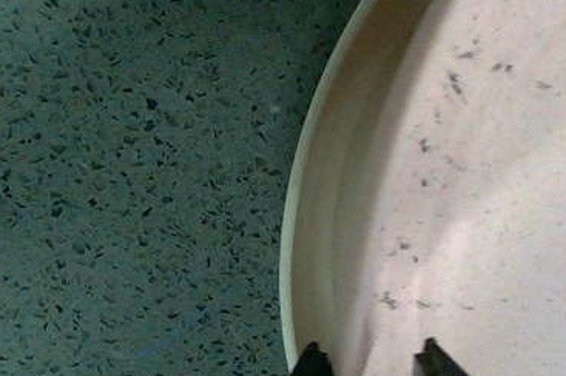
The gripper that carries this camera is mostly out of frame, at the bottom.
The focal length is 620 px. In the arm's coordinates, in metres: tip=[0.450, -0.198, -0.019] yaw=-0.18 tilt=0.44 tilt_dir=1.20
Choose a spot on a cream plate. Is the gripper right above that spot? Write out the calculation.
Cream plate: at (551, 184)
Where the gripper would land: (360, 362)
Error right in the image ~ 0.044 m
Error up in the image ~ 0.029 m
Image right, in the arm's axes = (cos(yaw), sin(yaw)) = (cos(-0.18), sin(-0.18)) = (0.984, -0.179)
Image up, in the arm's axes = (-sin(yaw), cos(yaw)) = (0.179, 0.984)
Move = error right * image right + error up * image up = 0.044 * (0.984, -0.179) + 0.029 * (0.179, 0.984) = (0.048, 0.021) m
Goal = tip + move = (0.450, -0.198) + (0.048, 0.021) = (0.498, -0.177) m
Distance to move = sqrt(0.048**2 + 0.021**2) = 0.052 m
Lined up (within 0.02 m)? 0.052 >= 0.02, so no
